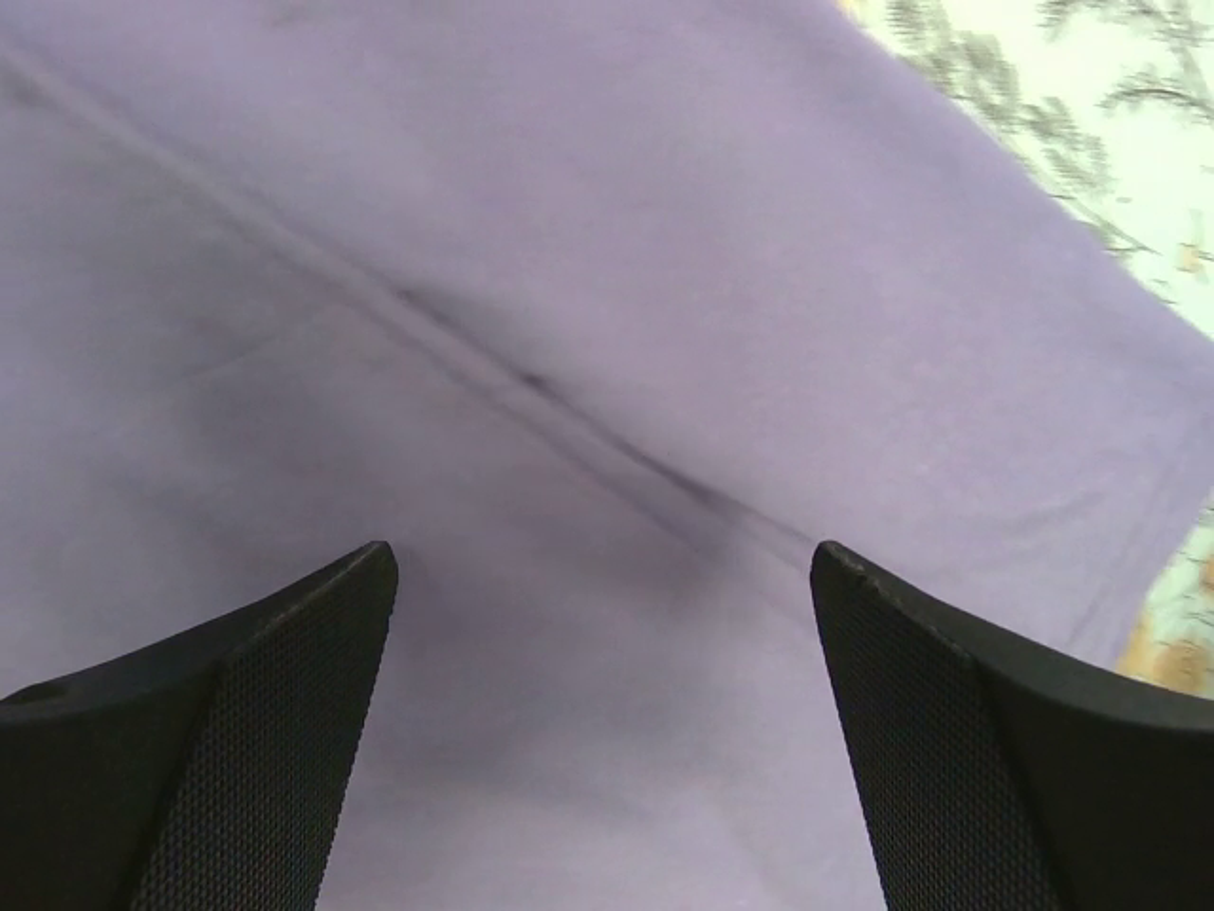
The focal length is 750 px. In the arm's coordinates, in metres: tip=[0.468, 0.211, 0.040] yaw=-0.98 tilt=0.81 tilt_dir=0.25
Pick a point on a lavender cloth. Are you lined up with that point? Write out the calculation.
Lavender cloth: at (772, 276)
Spot straight below the gripper: (570, 536)
Gap right in the image ≈ 0.050 m
Gap up in the image ≈ 0.059 m
Image right, in the arm's axes = (cos(yaw), sin(yaw)) = (cos(-0.98), sin(-0.98)) = (0.557, -0.830)
Image up, in the arm's axes = (-sin(yaw), cos(yaw)) = (0.830, 0.557)
Move = gap right × image right + gap up × image up = 0.050 × (0.557, -0.830) + 0.059 × (0.830, 0.557) = (0.077, -0.009) m
Target = tip + move = (0.468, 0.211) + (0.077, -0.009) = (0.545, 0.202) m
Distance to move = √(0.077² + (-0.009)²) = 0.078 m
Lined up (within 0.02 m)? 0.078 ≥ 0.02, so no
